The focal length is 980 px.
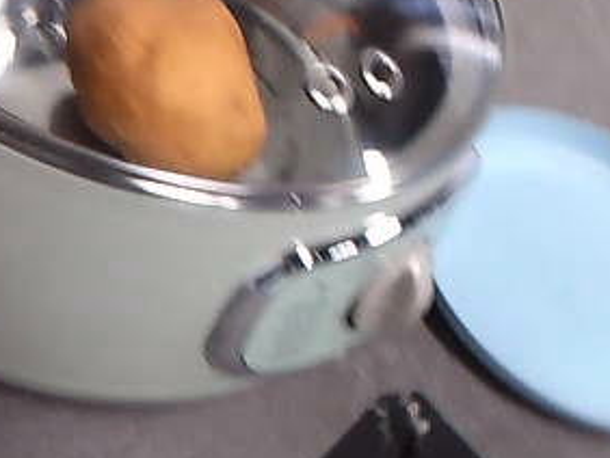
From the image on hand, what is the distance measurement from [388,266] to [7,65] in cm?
18.7

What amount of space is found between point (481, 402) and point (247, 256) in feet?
0.592

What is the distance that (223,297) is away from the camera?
30.3 centimetres

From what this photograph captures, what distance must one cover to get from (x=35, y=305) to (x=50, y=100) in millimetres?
133

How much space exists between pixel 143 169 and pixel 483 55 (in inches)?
6.22

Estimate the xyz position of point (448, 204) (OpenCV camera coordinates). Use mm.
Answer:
(49, -9, 333)

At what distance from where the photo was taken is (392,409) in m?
0.125

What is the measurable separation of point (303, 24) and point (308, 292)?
0.167 metres

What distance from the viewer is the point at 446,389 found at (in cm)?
42.7

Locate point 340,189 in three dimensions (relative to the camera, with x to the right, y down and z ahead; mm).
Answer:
(11, -12, 294)

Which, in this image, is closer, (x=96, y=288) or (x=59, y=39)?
(x=96, y=288)

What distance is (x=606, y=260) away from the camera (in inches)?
20.11

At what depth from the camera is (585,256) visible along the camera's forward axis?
50.7 cm

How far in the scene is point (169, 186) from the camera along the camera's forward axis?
26.9 cm

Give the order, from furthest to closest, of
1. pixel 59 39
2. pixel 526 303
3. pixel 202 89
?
pixel 526 303 > pixel 59 39 > pixel 202 89

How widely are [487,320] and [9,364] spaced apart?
0.716 feet

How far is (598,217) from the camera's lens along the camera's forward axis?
0.530 metres

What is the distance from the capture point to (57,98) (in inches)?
16.27

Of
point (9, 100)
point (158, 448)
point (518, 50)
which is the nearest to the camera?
point (158, 448)

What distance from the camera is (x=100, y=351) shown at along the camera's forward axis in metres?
0.318

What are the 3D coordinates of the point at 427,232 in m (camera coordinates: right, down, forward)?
(0.041, 0.001, 0.327)

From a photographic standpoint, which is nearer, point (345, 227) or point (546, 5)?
point (345, 227)
